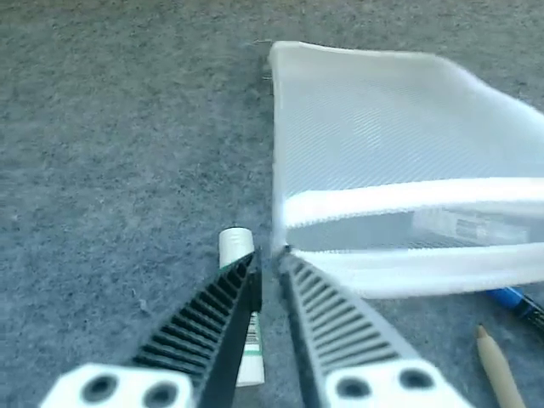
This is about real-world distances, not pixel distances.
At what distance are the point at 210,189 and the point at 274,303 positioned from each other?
0.289 feet

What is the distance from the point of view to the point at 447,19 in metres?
0.332

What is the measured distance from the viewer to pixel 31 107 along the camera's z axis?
0.994 feet

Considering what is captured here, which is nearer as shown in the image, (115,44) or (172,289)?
(172,289)

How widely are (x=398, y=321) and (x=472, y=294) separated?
4.5 cm

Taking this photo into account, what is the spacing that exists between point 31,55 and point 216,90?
0.569ft

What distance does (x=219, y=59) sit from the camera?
0.321m

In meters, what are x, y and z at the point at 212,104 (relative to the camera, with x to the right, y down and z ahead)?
(-0.045, -0.076, 0.295)

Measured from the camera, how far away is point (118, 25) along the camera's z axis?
0.350 metres

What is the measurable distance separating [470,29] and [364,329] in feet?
1.081

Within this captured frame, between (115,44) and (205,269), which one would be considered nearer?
(205,269)

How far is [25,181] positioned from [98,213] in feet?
0.210

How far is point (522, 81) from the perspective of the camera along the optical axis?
0.292 meters

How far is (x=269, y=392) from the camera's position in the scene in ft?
0.641

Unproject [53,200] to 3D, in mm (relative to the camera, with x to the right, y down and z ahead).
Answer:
(-146, -3, 259)

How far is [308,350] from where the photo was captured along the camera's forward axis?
83mm

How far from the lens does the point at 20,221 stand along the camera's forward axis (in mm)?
252

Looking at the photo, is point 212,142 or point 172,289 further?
point 212,142

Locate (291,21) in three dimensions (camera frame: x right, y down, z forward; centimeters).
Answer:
(1.8, -16.2, 34.1)

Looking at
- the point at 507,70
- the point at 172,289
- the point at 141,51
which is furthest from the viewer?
the point at 141,51

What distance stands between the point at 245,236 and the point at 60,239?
0.118 metres

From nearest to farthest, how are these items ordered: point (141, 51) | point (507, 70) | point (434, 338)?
point (434, 338) < point (507, 70) < point (141, 51)

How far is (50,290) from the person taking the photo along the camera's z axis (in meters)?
0.227
